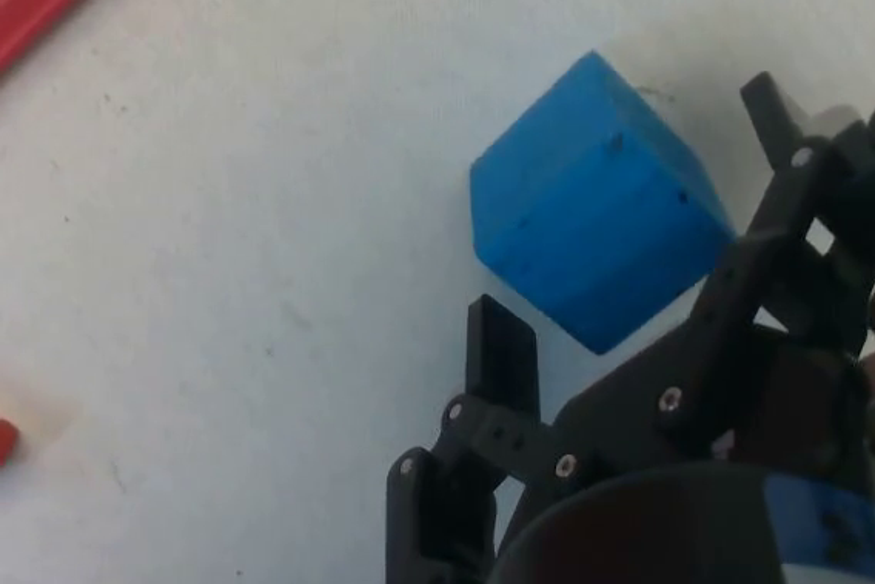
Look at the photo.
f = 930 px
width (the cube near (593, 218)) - 7 cm
